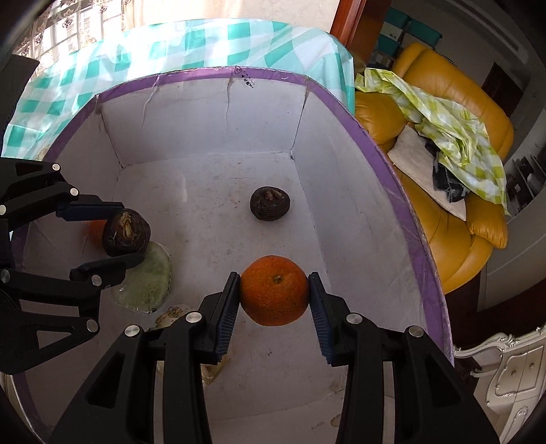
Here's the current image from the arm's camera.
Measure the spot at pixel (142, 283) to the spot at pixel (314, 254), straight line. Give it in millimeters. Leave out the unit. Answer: 161
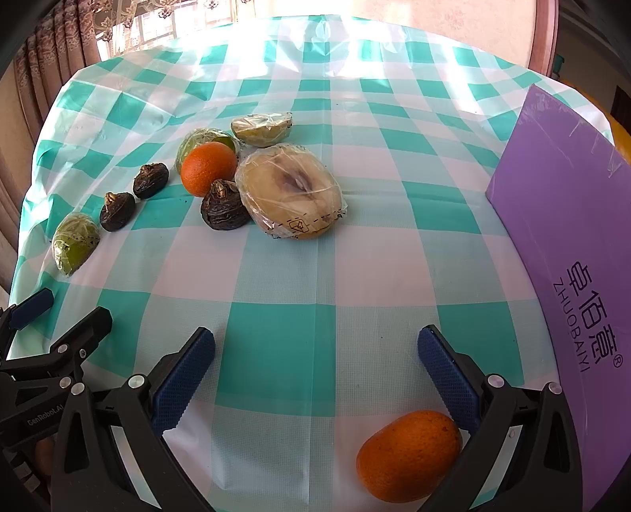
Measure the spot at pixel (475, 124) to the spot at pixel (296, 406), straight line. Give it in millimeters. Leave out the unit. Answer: 459
